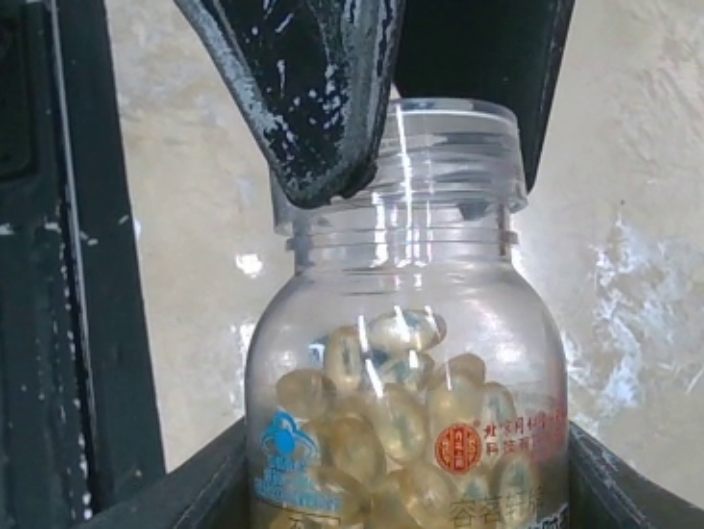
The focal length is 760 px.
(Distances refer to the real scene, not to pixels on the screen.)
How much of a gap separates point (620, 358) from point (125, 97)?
0.338 meters

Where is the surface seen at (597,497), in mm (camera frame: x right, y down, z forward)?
(34, 32, 100)

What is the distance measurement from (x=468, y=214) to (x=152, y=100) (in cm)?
41.9

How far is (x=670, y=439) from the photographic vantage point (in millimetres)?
358

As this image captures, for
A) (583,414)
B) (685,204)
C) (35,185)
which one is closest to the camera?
(583,414)

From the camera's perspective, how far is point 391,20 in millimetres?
95

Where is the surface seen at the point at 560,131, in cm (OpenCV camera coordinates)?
(12.1, -7.6, 43.6)

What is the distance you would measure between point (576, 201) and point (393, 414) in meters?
0.347

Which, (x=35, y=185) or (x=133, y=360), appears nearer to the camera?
(x=133, y=360)

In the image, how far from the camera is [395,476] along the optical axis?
0.309 ft

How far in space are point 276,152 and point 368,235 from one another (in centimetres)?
1.6

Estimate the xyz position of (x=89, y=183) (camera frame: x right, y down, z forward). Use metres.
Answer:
(-0.157, -0.047, 0.477)

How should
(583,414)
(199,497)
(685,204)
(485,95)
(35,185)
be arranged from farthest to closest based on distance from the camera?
(35,185), (685,204), (583,414), (485,95), (199,497)

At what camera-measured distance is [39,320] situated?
1.446ft

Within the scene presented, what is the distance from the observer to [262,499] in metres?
0.104

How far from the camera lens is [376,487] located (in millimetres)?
94

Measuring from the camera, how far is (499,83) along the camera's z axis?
0.431 feet

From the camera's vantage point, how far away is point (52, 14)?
1.762 ft

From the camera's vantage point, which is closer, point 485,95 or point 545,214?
point 485,95

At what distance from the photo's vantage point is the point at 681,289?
0.387 m

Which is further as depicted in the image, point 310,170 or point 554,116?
point 554,116

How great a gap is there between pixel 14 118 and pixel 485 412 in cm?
46.2

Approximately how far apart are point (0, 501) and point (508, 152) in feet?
1.247
